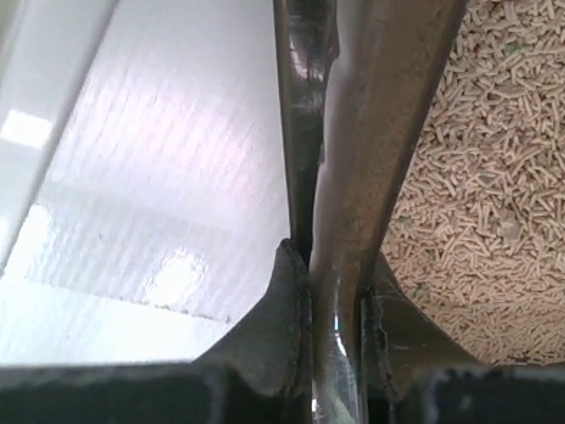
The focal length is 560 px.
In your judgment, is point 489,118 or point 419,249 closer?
point 489,118

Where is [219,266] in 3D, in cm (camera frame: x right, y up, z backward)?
(-2.4, -2.1, -22.6)

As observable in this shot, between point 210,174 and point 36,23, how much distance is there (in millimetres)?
69

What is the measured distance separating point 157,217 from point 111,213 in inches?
0.61

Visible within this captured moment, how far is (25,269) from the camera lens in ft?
0.71

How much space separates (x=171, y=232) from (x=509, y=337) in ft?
0.48

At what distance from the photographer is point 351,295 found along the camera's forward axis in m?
0.11

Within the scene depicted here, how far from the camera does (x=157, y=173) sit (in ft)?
0.64

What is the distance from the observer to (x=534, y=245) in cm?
20.4

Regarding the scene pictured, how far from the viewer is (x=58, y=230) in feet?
0.68

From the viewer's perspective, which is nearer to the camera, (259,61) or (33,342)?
(259,61)

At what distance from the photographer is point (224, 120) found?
185 mm

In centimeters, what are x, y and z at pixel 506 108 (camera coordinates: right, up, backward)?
(7.3, 3.4, -17.3)

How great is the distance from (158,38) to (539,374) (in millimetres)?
155

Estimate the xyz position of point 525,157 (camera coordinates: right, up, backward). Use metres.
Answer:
(0.083, 0.019, -0.184)

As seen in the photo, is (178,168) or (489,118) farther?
(178,168)

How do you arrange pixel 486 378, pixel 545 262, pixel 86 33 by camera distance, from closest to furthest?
pixel 486 378, pixel 86 33, pixel 545 262

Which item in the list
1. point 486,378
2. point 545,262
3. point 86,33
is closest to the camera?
point 486,378

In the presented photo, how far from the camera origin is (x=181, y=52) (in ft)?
0.56

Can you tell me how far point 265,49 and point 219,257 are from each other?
0.287ft

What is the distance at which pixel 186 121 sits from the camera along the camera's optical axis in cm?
18.4

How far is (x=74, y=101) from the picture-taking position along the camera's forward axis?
0.18 metres

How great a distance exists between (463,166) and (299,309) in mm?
104
